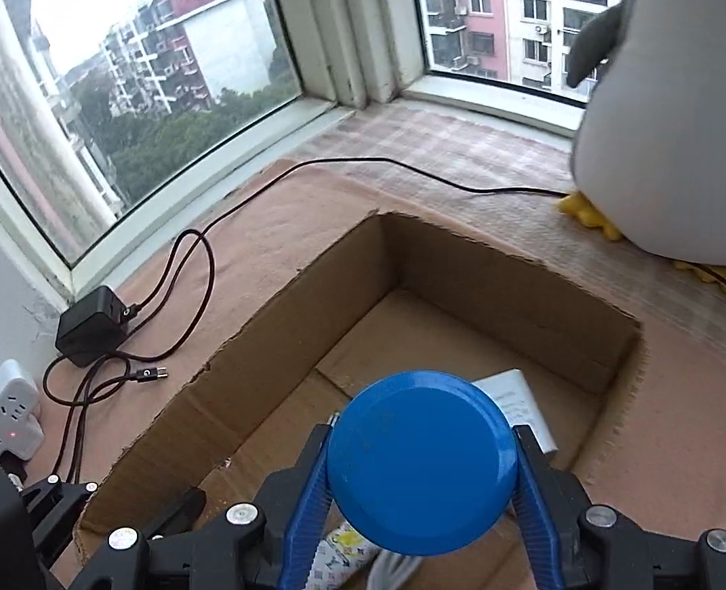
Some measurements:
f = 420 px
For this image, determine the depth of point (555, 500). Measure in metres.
0.072
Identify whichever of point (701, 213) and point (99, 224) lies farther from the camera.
point (99, 224)
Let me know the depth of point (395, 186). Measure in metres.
0.365
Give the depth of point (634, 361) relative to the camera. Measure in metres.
0.150
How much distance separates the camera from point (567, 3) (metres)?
0.296
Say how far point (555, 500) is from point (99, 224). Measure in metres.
0.477
